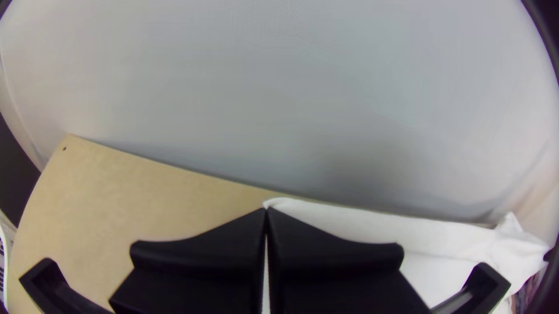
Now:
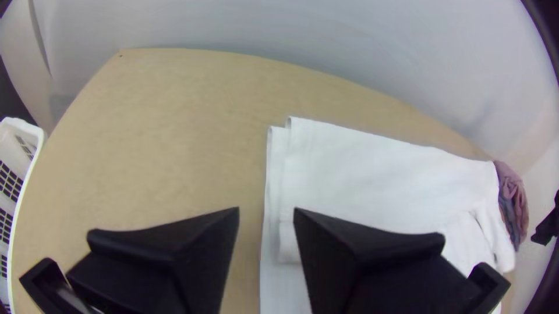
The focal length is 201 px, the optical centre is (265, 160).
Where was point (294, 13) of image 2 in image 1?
[301, 105]
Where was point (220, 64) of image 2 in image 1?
[173, 206]
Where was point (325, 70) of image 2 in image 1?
[346, 188]
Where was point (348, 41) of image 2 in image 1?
[390, 149]
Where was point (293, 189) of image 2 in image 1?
out of view
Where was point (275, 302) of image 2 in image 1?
out of view
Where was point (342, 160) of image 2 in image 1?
out of view
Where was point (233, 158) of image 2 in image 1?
out of view
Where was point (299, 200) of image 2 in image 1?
out of view
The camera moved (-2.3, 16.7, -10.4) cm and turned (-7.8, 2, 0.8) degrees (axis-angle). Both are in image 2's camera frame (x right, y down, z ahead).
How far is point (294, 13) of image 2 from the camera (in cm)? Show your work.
Same point in image 1: (301, 105)
Lens distortion: too large to triangulate
Depth by eye ≈ 25.0 cm
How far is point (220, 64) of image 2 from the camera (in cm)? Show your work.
Same point in image 1: (173, 206)
Lens distortion: too large to triangulate
Depth by eye ≈ 27.6 cm
